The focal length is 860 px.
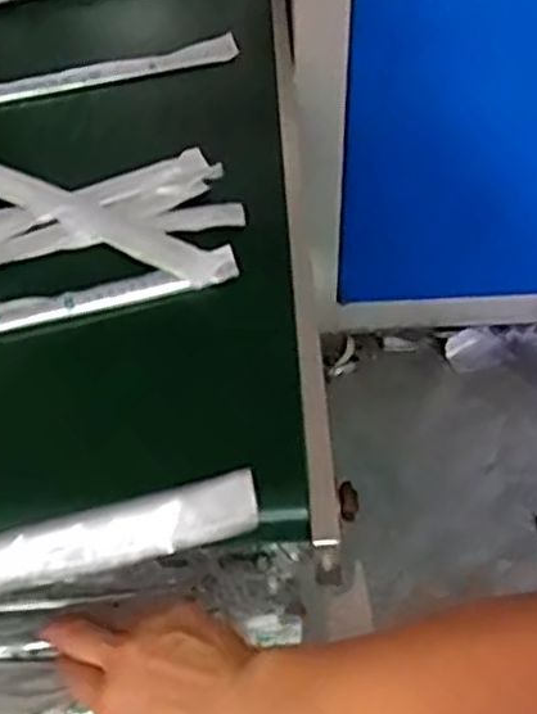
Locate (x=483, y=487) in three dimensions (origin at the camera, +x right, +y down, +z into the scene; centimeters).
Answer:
(25.1, 15.2, 100.7)

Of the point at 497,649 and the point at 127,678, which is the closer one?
the point at 497,649

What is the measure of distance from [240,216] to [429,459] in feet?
1.679

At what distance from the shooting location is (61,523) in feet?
1.518

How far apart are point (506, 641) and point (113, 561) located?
0.211m

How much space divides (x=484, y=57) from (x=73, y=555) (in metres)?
0.573

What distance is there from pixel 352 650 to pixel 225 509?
106mm

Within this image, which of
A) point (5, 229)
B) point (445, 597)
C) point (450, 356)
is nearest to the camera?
point (5, 229)

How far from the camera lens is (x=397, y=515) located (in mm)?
974

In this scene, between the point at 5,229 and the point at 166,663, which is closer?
the point at 166,663

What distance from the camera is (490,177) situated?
3.000ft

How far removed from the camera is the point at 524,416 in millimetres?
1071

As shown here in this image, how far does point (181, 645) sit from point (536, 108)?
0.633m

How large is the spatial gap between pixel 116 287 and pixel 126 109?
232mm

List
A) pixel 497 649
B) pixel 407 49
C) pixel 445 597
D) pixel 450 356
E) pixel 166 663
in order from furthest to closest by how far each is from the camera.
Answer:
pixel 450 356, pixel 445 597, pixel 407 49, pixel 166 663, pixel 497 649

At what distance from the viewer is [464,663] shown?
1.196ft

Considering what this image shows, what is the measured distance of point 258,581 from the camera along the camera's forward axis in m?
0.583

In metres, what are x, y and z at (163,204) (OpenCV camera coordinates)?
(-0.075, -0.109, 0.610)

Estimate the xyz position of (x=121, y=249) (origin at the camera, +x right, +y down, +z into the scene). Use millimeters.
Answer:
(-100, -73, 583)

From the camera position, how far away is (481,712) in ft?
1.184

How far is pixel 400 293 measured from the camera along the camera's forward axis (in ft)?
3.299

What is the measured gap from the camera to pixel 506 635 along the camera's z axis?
357 mm

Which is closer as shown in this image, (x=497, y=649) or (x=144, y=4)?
(x=497, y=649)
